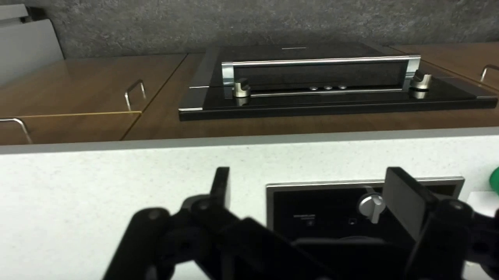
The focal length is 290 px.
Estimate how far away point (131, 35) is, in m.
1.160
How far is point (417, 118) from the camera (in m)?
0.500
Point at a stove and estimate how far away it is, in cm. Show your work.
Position in the image: (338, 78)
Edge pixels: (190, 84), (446, 74)
Size in pixels = √((446 - 190)² + (84 - 74)²) = 256 px
True size ≈ 59.3 cm
Distance = focal length · true size / size in pixels = 290 · 59.3 / 256 = 67.2 cm
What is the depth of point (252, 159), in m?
0.411
